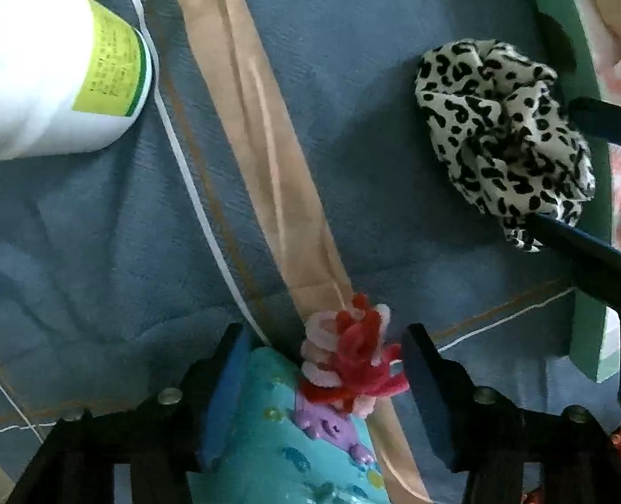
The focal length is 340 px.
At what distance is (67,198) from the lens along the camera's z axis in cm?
10.5

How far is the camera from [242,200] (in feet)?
0.353

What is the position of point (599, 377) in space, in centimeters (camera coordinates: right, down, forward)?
(14.8, 6.6, 11.8)

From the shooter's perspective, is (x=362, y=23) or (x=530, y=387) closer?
(x=362, y=23)

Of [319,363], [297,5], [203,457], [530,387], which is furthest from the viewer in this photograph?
[530,387]

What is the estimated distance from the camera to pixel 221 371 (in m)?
0.086

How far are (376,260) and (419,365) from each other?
0.127ft

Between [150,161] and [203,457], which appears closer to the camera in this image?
[203,457]

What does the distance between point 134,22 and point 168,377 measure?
0.138 m

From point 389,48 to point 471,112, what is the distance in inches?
1.32

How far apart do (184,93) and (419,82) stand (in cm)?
7.7

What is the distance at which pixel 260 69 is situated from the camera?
9.5 centimetres

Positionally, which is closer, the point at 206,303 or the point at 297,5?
the point at 297,5

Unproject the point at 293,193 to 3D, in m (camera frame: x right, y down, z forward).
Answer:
(-0.006, -0.019, 0.107)

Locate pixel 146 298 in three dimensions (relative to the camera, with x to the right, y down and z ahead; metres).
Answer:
(-0.062, 0.018, 0.116)

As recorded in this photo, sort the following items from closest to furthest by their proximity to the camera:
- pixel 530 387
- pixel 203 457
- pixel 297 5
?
pixel 203 457 → pixel 297 5 → pixel 530 387

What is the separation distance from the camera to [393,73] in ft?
0.315

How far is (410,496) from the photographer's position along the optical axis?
155 millimetres

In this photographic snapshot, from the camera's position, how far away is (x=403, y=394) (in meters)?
0.132

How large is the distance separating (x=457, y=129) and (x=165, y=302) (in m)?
0.117

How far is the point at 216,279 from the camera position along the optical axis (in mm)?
115

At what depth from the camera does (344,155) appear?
104 millimetres

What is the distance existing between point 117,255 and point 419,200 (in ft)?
0.359
